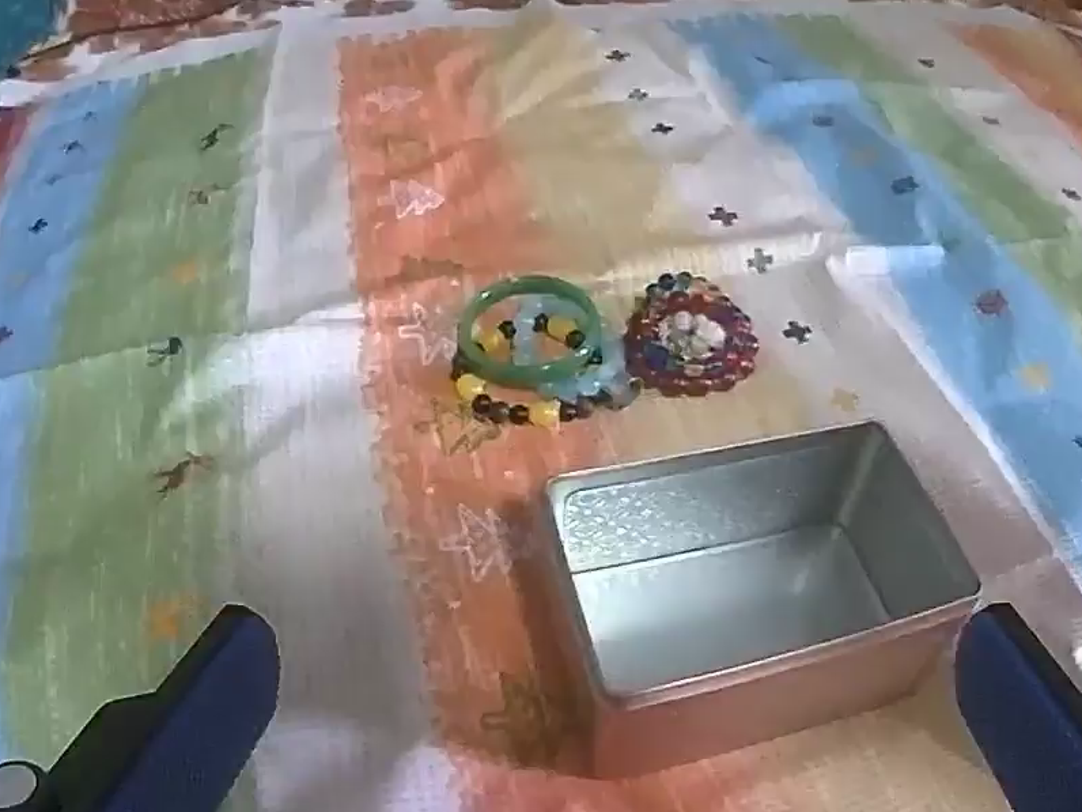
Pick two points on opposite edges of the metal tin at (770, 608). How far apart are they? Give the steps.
True size ≈ 10.9 cm
Edge pixels: (739, 445), (794, 730)
Size in the image = √((794 - 739)² + (730 - 445)²) = 290 px
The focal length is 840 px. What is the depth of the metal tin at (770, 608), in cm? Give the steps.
Distance = focal length · true size / size in the image = 840 · 10.9 / 290 = 31.6 cm
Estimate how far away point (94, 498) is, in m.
0.338
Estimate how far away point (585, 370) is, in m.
0.424
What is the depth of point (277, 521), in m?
0.338
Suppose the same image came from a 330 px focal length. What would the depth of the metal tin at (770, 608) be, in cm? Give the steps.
Distance = focal length · true size / size in the image = 330 · 10.9 / 290 = 12.4 cm
